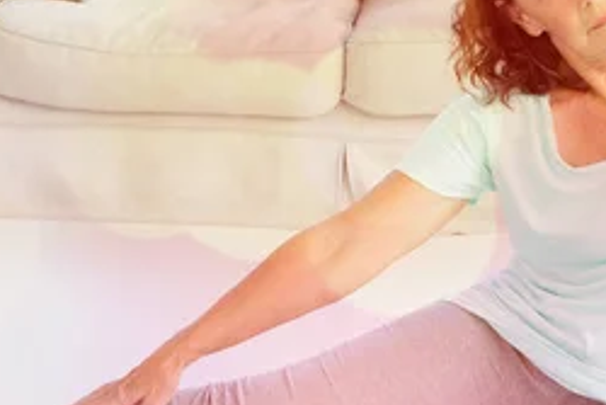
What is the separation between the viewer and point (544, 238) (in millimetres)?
1968

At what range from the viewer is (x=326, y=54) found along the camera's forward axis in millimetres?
3298

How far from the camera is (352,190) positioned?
3372mm

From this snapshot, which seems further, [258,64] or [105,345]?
[258,64]

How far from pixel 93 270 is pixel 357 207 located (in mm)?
1247

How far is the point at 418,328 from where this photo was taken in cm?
209

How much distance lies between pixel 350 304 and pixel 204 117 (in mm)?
583

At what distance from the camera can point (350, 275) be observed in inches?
77.6

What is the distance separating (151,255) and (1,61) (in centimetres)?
49

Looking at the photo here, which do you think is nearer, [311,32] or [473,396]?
[473,396]

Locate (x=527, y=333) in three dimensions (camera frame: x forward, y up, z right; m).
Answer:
(2.01, -0.15, 0.26)

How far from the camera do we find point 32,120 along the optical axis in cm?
341

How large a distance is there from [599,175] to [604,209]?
4 cm

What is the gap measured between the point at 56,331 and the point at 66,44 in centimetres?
70

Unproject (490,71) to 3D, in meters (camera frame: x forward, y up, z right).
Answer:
(1.98, 0.15, 0.22)

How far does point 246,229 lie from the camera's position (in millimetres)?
3398

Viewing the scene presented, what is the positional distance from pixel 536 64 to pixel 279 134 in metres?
1.43

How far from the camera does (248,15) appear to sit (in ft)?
11.2

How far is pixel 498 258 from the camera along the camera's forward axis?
326 centimetres

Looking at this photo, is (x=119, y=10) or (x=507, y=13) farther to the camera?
(x=119, y=10)

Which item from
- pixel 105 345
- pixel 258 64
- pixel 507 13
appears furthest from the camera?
pixel 258 64

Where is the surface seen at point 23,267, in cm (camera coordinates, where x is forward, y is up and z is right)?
(316, -12, -51)

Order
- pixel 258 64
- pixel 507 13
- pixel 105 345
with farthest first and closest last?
pixel 258 64, pixel 105 345, pixel 507 13
